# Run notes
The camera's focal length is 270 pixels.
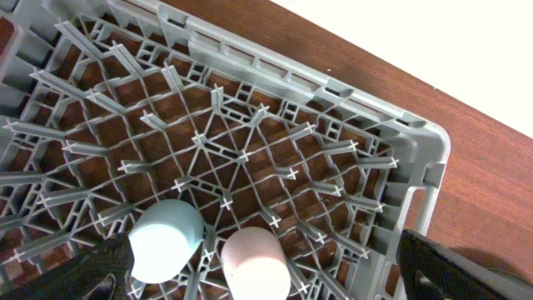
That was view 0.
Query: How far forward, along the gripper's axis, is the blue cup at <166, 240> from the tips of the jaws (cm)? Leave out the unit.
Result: 11.4
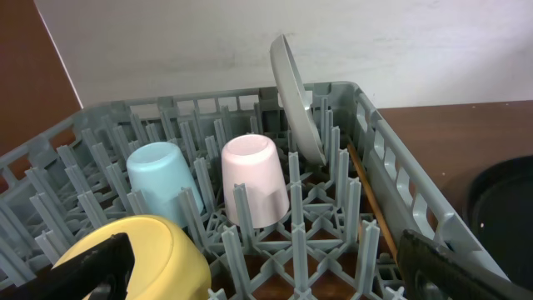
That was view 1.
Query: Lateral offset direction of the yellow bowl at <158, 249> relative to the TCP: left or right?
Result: left
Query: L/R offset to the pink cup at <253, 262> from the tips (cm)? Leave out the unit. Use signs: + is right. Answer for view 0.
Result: -1.2
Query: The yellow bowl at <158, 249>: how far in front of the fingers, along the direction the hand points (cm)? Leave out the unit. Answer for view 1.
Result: 7.6
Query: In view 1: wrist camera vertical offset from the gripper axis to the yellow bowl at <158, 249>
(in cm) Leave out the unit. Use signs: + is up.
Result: -8.2
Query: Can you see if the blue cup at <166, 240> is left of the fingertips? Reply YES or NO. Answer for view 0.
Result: YES
